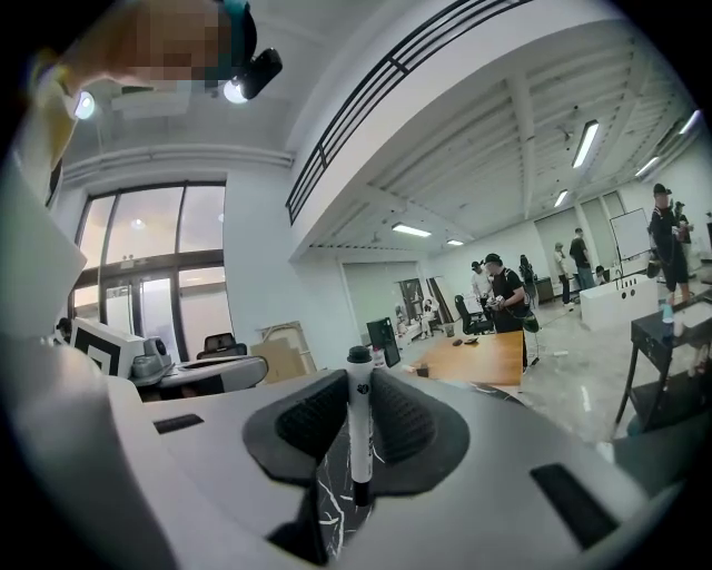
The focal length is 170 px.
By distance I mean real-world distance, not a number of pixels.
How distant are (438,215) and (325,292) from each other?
3163mm

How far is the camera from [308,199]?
93.21 inches

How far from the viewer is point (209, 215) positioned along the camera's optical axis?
2852mm

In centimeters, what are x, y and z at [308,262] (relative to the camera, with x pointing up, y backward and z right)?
(47.3, -371.7, -111.9)

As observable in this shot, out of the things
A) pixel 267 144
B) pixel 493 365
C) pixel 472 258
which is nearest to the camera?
pixel 493 365

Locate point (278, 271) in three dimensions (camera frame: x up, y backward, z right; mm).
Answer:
(244, -3253, -1625)

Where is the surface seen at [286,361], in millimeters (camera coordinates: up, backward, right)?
(-1423, -2758, -1298)

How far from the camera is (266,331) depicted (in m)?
2.797

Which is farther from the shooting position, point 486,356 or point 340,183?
point 340,183

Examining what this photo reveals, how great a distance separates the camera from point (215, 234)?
287.3cm

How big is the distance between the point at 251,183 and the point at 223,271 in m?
2.151

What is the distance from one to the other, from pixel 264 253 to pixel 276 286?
73.9cm

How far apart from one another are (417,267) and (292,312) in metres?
5.252

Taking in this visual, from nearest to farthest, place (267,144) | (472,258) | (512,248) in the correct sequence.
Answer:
(267,144) < (512,248) < (472,258)

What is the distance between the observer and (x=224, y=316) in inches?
106.69

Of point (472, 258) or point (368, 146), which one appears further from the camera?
point (472, 258)

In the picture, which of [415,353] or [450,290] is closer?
[415,353]

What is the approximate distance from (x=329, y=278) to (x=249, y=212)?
235.9 cm

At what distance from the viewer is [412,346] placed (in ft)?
16.003

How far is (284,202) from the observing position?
3.640 meters

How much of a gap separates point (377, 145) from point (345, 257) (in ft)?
10.607

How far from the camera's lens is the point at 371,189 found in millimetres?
2109

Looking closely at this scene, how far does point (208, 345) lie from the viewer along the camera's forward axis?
1.389m
